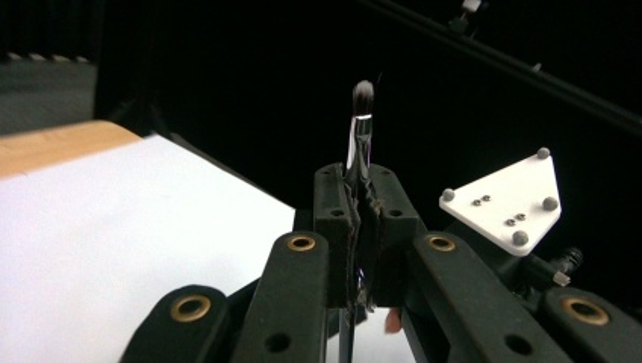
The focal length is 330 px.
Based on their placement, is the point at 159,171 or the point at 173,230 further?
the point at 159,171

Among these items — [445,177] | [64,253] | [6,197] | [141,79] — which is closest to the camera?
[64,253]

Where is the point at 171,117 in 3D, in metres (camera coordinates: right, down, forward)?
(-0.622, -0.270, 1.366)

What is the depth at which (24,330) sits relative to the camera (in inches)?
9.07

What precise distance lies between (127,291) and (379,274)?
28.2cm

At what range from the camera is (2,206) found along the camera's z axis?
306mm

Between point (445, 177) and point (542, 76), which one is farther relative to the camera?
point (445, 177)

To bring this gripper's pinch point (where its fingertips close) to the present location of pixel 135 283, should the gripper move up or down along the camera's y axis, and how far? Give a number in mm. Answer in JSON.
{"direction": "down", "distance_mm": 84}

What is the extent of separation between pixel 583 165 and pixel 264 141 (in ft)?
3.281

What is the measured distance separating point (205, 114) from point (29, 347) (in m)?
1.165

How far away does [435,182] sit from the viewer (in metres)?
1.055

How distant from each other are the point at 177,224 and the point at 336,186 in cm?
32.9

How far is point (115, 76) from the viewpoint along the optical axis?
49.45 inches

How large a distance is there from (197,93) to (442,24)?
0.903 m

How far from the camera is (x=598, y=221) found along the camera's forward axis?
0.928 m

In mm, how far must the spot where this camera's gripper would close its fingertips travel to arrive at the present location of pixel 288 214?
374

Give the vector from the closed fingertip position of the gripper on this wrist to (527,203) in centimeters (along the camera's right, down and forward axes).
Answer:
(11.1, 0.5, 7.8)

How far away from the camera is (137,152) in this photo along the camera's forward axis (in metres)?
0.464

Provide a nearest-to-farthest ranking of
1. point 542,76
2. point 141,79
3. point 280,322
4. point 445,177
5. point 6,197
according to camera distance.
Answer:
1. point 280,322
2. point 6,197
3. point 542,76
4. point 445,177
5. point 141,79

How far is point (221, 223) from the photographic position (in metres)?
0.407

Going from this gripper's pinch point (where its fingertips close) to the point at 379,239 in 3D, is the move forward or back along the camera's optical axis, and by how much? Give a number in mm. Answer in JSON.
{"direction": "back", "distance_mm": 33}

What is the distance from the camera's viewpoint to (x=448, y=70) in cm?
94.8

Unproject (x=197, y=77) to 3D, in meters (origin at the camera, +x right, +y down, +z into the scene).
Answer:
(-0.473, -0.399, 1.254)

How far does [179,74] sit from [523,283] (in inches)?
53.92

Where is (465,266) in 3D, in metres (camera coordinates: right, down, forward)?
(0.029, 0.017, 0.065)

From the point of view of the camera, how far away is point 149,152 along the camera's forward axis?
0.475 m

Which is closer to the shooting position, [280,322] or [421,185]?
[280,322]
